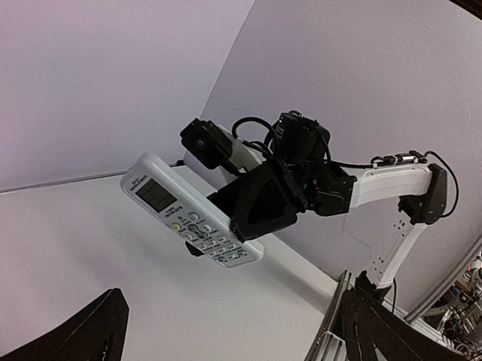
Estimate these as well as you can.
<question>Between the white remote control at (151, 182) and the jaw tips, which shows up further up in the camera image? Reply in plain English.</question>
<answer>The white remote control at (151, 182) is further up in the camera image.</answer>
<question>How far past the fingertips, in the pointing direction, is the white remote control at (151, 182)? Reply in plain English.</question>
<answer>The along-axis distance from the fingertips to the white remote control works out to 0.097 meters.</answer>
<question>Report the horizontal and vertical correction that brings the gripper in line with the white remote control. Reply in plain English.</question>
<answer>For the TCP to aim directly at the white remote control, the required in-plane correction is 0.059 meters to the left and 0.008 meters up.</answer>
